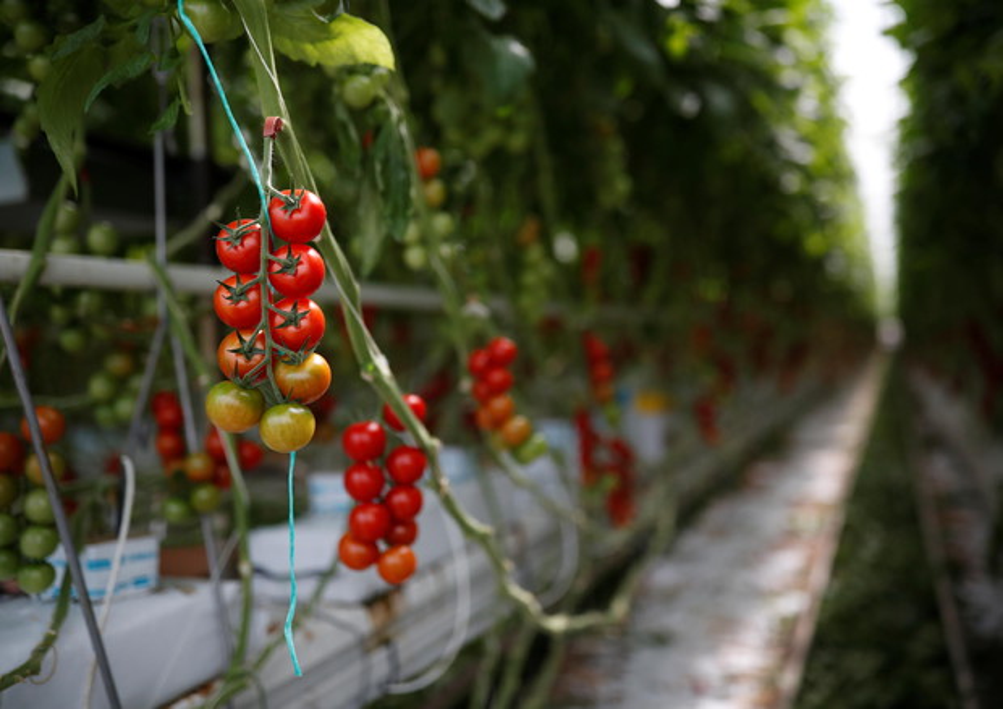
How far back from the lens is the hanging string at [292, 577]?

0.751 m

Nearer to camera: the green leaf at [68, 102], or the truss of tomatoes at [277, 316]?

the truss of tomatoes

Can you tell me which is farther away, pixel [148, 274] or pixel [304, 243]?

pixel [148, 274]

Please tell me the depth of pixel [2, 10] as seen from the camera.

1.033 m

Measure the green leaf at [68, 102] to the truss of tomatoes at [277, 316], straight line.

0.238 m

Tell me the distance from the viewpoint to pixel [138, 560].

1.139 m

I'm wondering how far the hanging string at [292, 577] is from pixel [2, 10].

0.550 m

